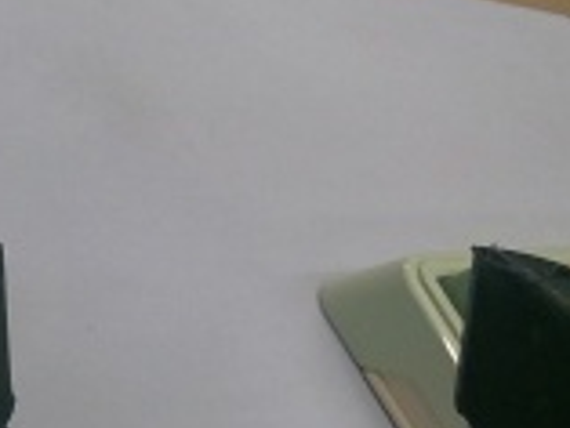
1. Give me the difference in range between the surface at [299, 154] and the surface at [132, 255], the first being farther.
3.1 inches
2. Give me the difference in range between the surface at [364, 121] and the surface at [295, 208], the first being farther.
2.7 inches
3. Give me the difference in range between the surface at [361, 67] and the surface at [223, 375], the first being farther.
7.0 inches
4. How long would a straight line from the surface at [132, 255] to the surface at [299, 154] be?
3.8 inches
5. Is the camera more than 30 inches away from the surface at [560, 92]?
no
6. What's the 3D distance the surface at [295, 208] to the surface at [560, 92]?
10.1 inches
